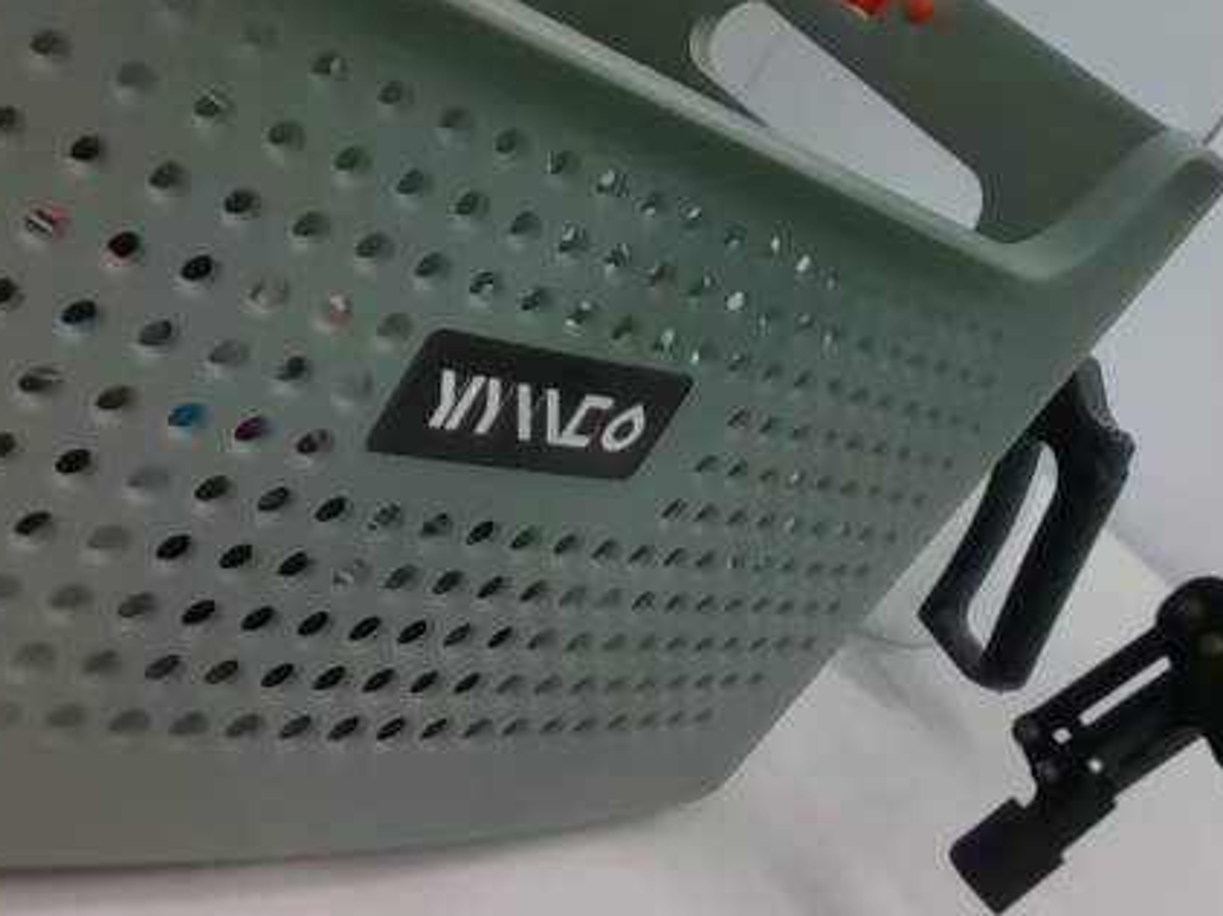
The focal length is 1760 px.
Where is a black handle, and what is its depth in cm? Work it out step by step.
Location: (1091, 447)
Opposite edges: (963, 667), (1103, 387)
Size in pixels = √((1103 - 963)² + (667 - 387)²) = 313 px
True size ≈ 9.9 cm
Distance = focal length × true size / size in pixels = 1760 × 9.9 / 313 = 55.7 cm
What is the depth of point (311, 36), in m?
0.202
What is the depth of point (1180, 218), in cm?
35.9
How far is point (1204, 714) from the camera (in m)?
0.366
